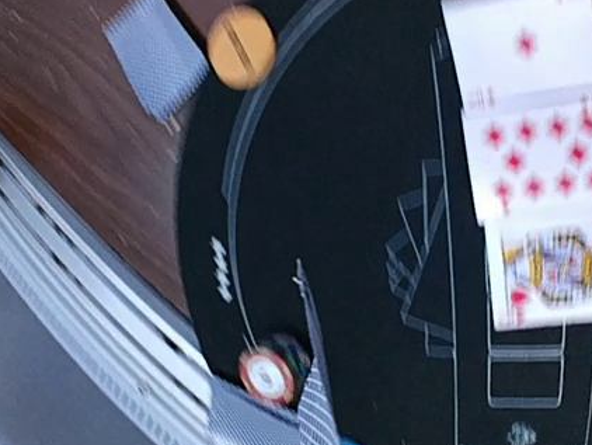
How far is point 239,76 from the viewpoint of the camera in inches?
11.93

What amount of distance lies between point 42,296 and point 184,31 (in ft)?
1.018

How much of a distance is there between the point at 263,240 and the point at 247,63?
0.384 feet

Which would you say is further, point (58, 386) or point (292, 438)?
point (58, 386)

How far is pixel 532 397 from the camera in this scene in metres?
0.250

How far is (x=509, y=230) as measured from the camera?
0.245 m

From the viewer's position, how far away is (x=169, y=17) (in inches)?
12.69

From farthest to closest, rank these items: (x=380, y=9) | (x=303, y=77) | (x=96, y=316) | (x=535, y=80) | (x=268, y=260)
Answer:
(x=96, y=316), (x=268, y=260), (x=303, y=77), (x=380, y=9), (x=535, y=80)

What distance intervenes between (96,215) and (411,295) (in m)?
0.276

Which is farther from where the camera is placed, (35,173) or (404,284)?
(35,173)

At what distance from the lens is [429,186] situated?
0.263 meters

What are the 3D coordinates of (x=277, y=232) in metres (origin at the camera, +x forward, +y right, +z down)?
(0.312, -0.012, 0.006)

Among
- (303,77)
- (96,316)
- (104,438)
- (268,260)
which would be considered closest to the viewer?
(303,77)

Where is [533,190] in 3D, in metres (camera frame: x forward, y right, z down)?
(0.234, 0.127, -0.018)

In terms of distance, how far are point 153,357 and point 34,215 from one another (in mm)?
197

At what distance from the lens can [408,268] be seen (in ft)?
0.904

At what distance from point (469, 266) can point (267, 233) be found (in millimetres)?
132

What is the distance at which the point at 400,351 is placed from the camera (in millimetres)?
285

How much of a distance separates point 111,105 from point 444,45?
0.265 meters

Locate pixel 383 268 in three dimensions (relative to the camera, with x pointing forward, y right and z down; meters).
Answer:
(0.282, 0.053, 0.028)

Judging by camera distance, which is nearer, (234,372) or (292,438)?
(292,438)

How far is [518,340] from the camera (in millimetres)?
251

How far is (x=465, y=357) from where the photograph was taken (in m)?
0.267
